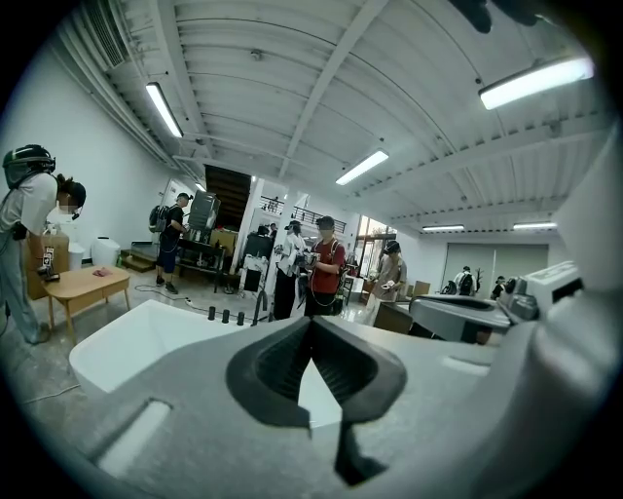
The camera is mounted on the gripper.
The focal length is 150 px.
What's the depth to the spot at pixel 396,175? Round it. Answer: 2.3 m
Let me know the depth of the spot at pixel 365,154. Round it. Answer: 2.1 m
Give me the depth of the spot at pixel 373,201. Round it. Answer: 3.7 m
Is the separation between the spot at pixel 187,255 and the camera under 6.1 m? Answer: yes
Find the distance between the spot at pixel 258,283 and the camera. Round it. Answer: 2.7 m
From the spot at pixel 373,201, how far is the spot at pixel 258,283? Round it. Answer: 3.5 m
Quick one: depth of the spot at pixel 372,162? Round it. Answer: 1.8 m
